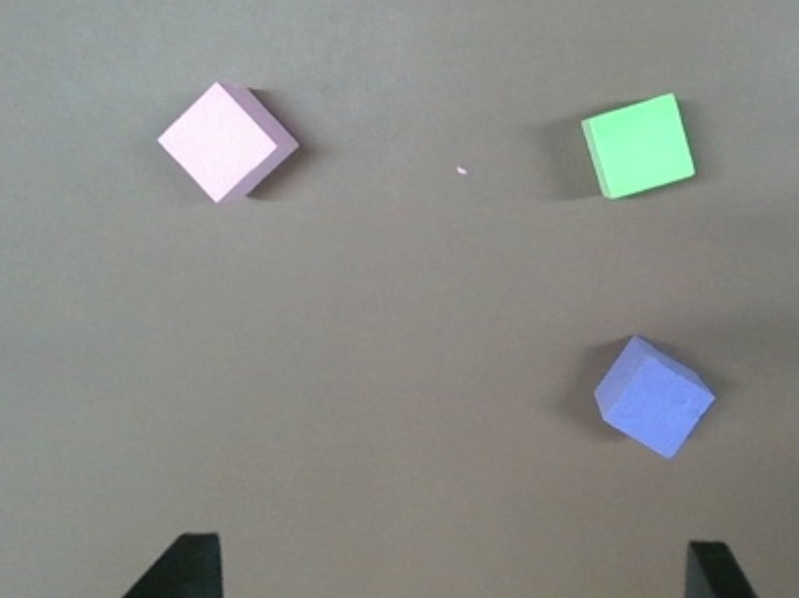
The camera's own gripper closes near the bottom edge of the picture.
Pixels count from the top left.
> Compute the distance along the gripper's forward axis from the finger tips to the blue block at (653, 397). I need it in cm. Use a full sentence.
In the pointing direction, the distance still to close between the jaws and the blue block at (653, 397) is 41 cm.
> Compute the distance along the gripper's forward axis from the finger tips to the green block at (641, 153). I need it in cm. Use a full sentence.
In the pointing direction, the distance still to close between the jaws and the green block at (641, 153) is 40 cm.
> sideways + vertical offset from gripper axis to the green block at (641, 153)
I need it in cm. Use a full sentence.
The alignment correction needed for the green block at (641, 153) in the end effector's frame is 10 cm right and 12 cm up.
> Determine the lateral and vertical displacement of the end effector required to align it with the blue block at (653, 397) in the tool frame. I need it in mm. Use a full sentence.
To center the blue block at (653, 397) on the tool axis, the gripper moves 119 mm right and 58 mm down.
